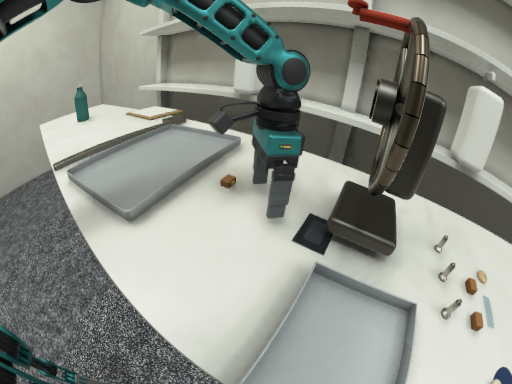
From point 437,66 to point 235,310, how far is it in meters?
1.021

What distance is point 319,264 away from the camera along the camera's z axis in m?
0.245

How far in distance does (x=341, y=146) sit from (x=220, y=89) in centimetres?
61.8

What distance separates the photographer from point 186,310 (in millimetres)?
198

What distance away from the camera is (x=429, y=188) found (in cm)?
72.0

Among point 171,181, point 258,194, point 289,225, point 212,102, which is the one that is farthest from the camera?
point 212,102

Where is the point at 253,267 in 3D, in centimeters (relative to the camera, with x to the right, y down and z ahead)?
(-0.3, 10.0, 26.2)

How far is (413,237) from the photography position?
0.330 meters

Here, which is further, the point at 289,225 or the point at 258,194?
the point at 258,194

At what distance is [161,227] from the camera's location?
302 millimetres

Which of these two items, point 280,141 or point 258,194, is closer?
point 280,141

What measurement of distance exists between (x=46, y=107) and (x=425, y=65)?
3.432 metres

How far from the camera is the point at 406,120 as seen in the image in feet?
0.463

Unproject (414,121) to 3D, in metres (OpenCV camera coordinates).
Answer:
(0.138, -0.061, 0.137)

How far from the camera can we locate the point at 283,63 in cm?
22.2

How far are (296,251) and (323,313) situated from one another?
0.104 meters

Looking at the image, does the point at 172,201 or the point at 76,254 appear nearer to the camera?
the point at 172,201

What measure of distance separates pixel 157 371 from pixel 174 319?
896 millimetres

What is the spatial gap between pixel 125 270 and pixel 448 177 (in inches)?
44.44

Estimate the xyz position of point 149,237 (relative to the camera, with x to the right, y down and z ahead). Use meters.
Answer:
(-0.161, 0.069, 0.281)

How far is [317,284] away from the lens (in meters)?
0.240

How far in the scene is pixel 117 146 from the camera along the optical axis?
506 millimetres

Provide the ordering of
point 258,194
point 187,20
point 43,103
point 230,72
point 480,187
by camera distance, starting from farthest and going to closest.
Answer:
point 43,103 → point 230,72 → point 480,187 → point 258,194 → point 187,20
